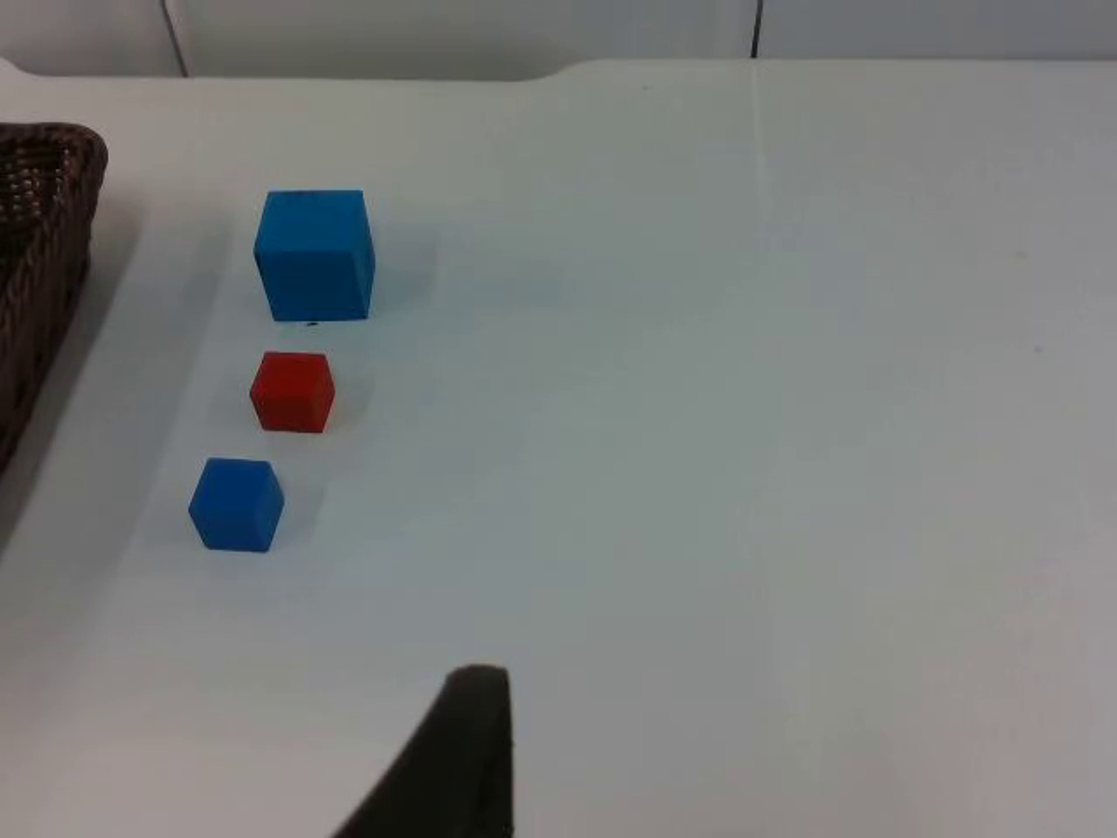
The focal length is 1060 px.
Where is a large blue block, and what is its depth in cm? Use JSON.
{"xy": [316, 257], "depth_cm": 53.4}
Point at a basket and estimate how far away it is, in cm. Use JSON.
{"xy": [44, 229], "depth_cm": 50.8}
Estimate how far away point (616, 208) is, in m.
0.63
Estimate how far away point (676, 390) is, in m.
0.53
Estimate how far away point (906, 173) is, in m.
0.64
